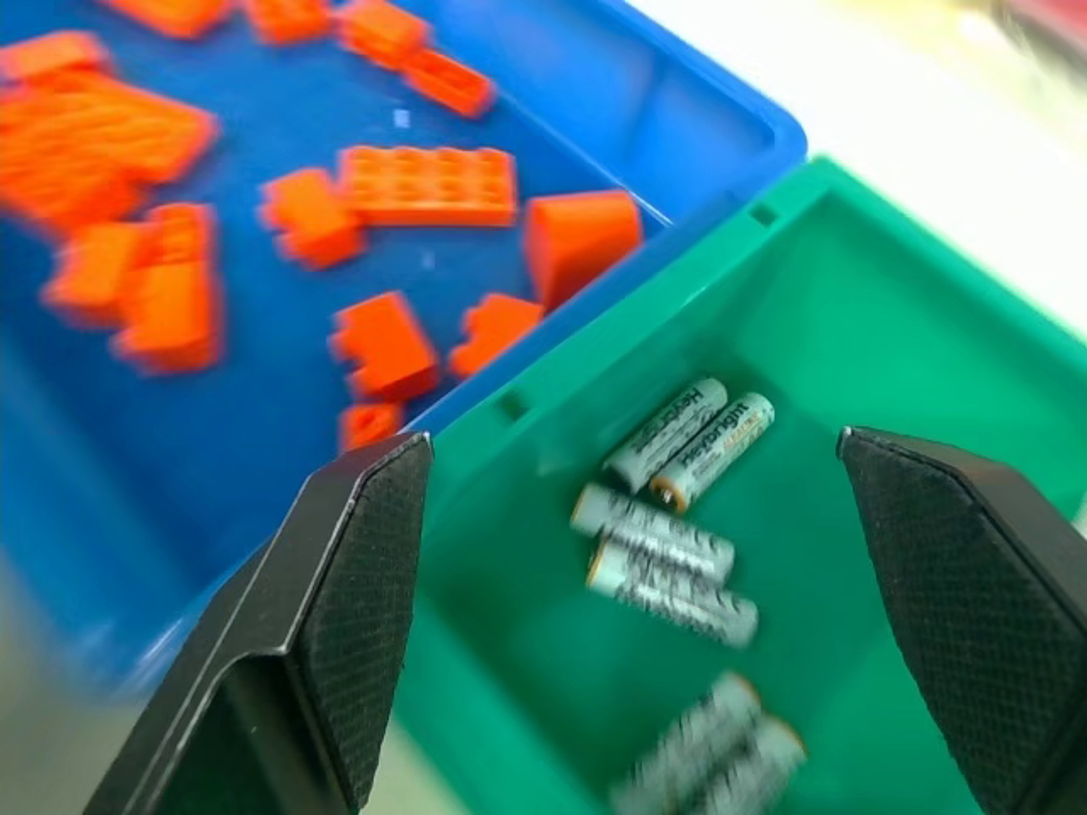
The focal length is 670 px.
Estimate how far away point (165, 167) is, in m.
0.235
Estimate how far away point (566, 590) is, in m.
0.191
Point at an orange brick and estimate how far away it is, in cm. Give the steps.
Position in the image: (401, 185)
Edges: (342, 185), (515, 185)
Apparent size = 515 − 342 = 173 px
Actual size ≈ 6.3 cm
Distance from the camera = focal length × actual size ÷ apparent size = 670 × 6.3 ÷ 173 = 24.4 cm
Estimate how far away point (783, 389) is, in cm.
22.5
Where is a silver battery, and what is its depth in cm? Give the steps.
Position in the image: (744, 420)
Edges: (700, 435), (730, 465)
Apparent size = √((730 − 700)² + (465 − 435)²) = 42 px
Actual size ≈ 1.3 cm
Distance from the camera = focal length × actual size ÷ apparent size = 670 × 1.3 ÷ 42 = 20.7 cm
